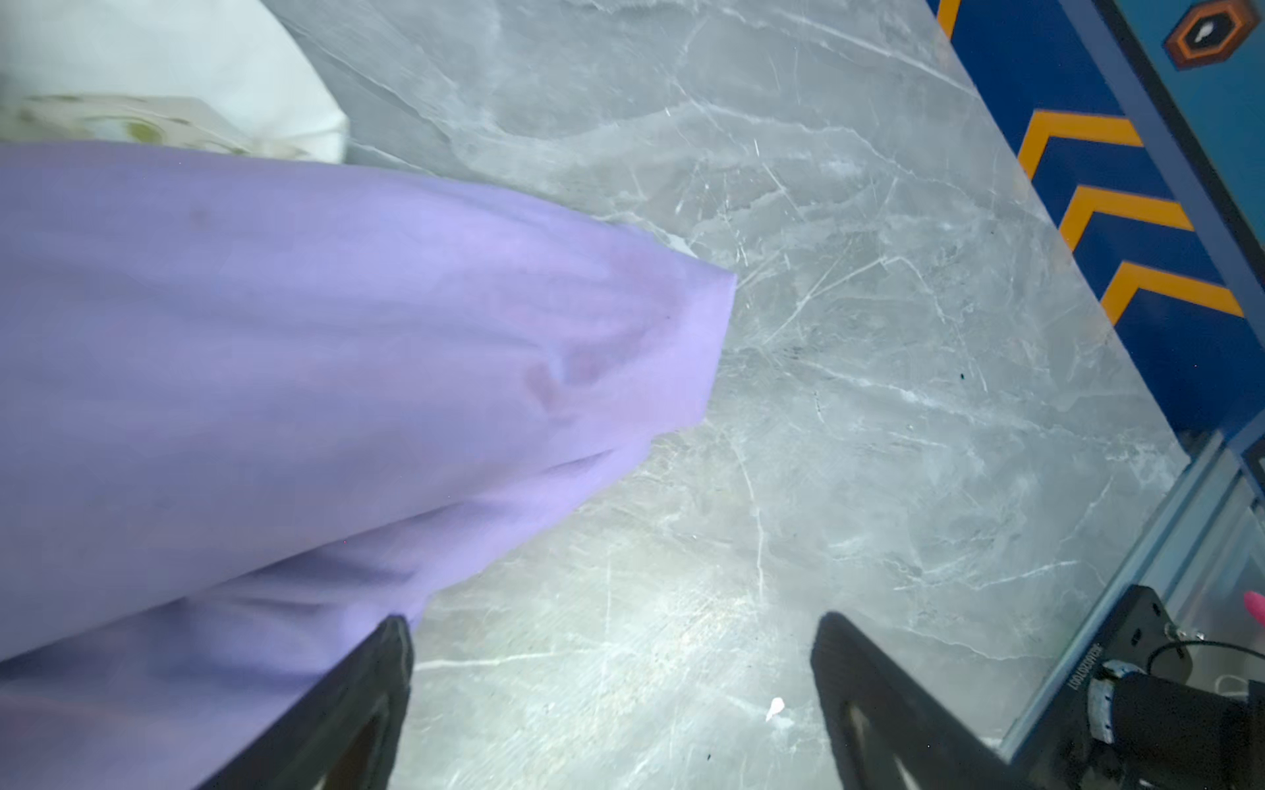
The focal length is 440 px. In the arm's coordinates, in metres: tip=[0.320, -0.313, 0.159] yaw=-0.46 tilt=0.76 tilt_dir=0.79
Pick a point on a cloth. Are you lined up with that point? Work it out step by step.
Cloth: at (308, 356)
Going straight down, the gripper lands at: (534, 565)
Error right in the image ≈ -0.087 m
Error up in the image ≈ 0.073 m
Image right, in the arm's axes = (cos(yaw), sin(yaw)) = (cos(-0.46), sin(-0.46)) = (0.896, -0.444)
Image up, in the arm's axes = (-sin(yaw), cos(yaw)) = (0.444, 0.896)
Move = error right * image right + error up * image up = -0.087 * (0.896, -0.444) + 0.073 * (0.444, 0.896) = (-0.046, 0.104) m
Target = tip + move = (0.320, -0.313) + (-0.046, 0.104) = (0.274, -0.209) m
Length of the move = sqrt((-0.046)^2 + 0.104^2) = 0.114 m
Lined up (within 0.02 m)? 0.114 >= 0.02, so no
